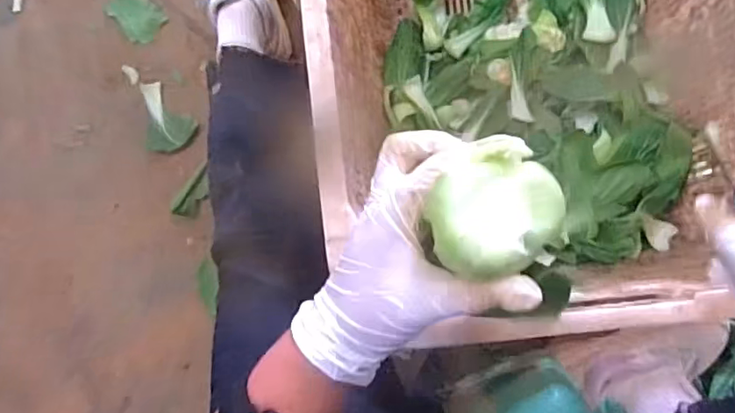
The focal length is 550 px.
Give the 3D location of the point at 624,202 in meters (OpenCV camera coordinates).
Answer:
(0.336, -0.006, 0.695)

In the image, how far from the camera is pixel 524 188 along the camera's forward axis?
10.31 inches

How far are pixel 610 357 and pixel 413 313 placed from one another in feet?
1.317

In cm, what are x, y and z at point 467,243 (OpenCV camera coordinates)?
(4.7, 1.7, 25.2)

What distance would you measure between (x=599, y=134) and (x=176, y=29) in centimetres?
66.6

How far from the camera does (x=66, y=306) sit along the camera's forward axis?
2.814ft

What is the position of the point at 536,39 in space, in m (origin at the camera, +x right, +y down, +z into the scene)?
(0.236, -0.232, 0.744)

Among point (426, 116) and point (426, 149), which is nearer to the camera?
point (426, 149)

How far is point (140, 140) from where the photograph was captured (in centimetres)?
87.6

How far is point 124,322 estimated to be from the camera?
2.809 ft

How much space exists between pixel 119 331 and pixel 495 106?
64.0 cm

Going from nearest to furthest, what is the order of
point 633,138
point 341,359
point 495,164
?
point 495,164
point 341,359
point 633,138

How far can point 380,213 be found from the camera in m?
0.298

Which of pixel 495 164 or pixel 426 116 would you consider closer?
pixel 495 164

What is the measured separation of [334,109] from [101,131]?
21.92 inches

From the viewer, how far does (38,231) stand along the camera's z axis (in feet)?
3.090

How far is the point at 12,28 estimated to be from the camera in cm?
93.9

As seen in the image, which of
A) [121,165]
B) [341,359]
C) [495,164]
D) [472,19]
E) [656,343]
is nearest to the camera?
[495,164]

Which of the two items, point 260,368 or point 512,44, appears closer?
point 260,368

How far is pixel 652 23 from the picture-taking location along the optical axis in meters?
0.752

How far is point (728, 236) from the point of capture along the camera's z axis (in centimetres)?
33.1

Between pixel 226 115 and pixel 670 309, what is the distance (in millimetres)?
514

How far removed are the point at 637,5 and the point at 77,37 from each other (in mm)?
863
